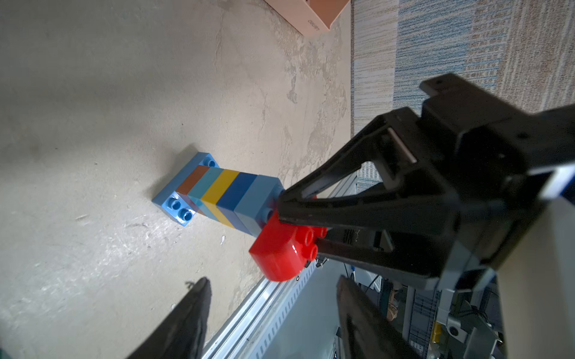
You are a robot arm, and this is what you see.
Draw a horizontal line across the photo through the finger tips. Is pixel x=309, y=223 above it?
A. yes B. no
A
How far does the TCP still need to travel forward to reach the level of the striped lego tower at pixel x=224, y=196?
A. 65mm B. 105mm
A
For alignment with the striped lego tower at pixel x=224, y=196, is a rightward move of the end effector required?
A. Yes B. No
B
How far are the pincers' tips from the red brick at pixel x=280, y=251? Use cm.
1.7cm.
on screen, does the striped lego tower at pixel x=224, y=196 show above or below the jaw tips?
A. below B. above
B
